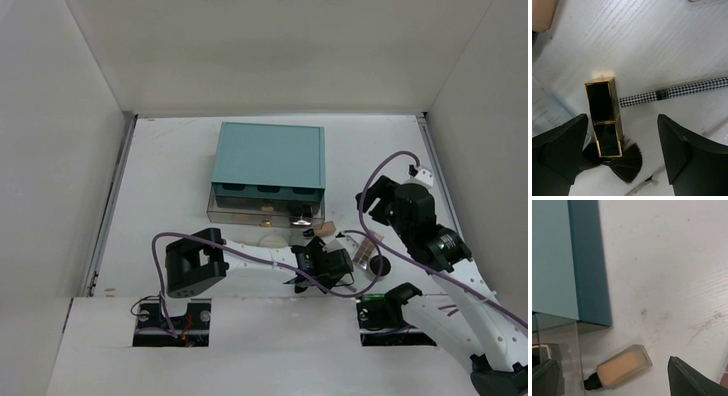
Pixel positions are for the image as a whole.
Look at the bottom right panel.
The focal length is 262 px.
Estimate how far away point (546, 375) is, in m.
0.125
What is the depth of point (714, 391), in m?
0.092
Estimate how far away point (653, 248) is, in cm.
36.6
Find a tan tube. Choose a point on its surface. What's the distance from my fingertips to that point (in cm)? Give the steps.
Where the fingertips would meet: at (612, 363), depth ~ 14.9 cm
Tan tube: at (620, 367), depth ~ 33.8 cm
Forward = object depth - fingertip depth = 33.8 - 14.9 = 18.9 cm
Right of the fingertips ~ 0.4 cm
Down from the fingertips ~ 2.9 cm
Total distance = sqrt(forward**2 + right**2 + down**2) = sqrt(18.9**2 + 0.4**2 + 2.9**2) = 19.1 cm
